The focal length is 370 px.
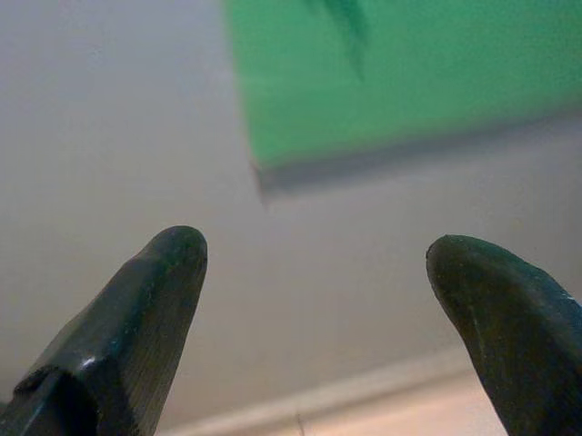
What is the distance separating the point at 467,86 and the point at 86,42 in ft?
1.204

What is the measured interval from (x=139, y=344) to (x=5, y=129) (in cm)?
36.9

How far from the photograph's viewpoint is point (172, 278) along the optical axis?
0.076m

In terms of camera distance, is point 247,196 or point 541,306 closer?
point 541,306

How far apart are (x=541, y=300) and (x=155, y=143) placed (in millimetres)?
365

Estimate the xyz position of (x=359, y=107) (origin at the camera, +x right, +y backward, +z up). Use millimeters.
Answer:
(67, -381, 113)

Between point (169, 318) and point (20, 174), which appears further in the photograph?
point (20, 174)

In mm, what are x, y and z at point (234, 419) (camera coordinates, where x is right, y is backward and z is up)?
(-132, -812, -446)

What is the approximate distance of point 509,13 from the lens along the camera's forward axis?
35.1cm

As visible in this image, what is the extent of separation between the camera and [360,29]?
330 mm

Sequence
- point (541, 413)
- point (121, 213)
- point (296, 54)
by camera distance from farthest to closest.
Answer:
1. point (121, 213)
2. point (296, 54)
3. point (541, 413)

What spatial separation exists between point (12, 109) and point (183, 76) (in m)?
0.150

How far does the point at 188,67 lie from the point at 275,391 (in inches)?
27.75

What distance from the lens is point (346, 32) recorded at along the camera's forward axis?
0.328 meters

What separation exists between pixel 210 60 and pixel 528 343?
32.7 cm

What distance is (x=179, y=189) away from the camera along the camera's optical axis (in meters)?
0.408

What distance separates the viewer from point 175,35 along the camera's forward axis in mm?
309

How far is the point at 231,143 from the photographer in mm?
383

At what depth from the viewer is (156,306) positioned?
2.68 inches

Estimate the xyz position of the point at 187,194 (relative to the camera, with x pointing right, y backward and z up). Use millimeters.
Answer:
(-119, -414, 25)

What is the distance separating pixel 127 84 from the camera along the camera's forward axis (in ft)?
1.074

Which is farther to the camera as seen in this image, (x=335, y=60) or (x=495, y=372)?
(x=335, y=60)

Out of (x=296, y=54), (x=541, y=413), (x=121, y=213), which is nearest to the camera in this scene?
(x=541, y=413)
